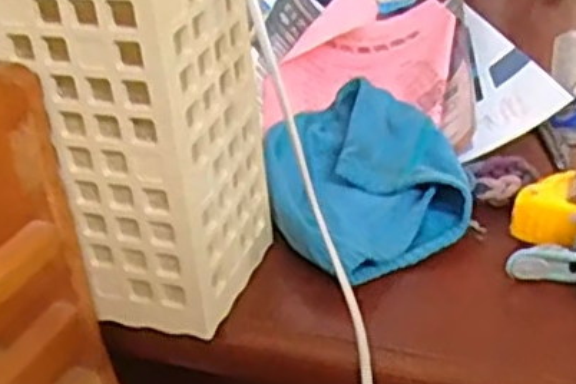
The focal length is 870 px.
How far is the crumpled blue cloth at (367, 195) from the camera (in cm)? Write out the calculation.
Edges: (350, 80), (448, 248)
Physical size ≈ 13.3 cm
Size in pixels = sqrt((448 - 350)^2 + (248 - 80)^2) = 194 px
Distance = focal length * physical size / size in pixels = 870 * 13.3 / 194 = 59.6 cm
